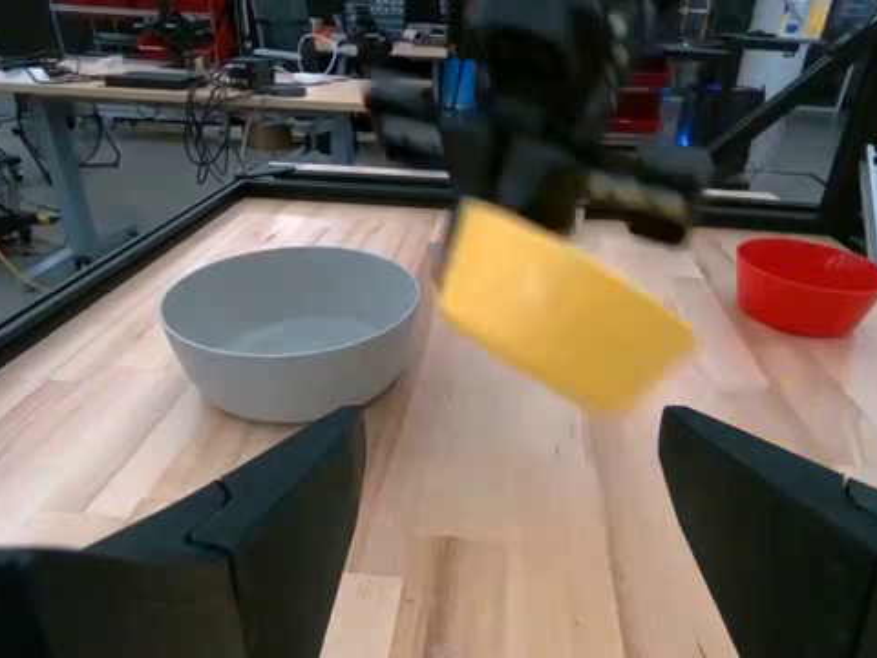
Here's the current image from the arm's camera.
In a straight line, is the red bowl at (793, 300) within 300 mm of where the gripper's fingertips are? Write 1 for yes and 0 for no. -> 0
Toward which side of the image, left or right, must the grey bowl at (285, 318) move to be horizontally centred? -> right
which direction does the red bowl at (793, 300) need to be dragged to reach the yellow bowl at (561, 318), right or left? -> left
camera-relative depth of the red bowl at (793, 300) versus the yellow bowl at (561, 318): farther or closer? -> farther
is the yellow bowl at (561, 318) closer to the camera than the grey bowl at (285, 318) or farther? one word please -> closer
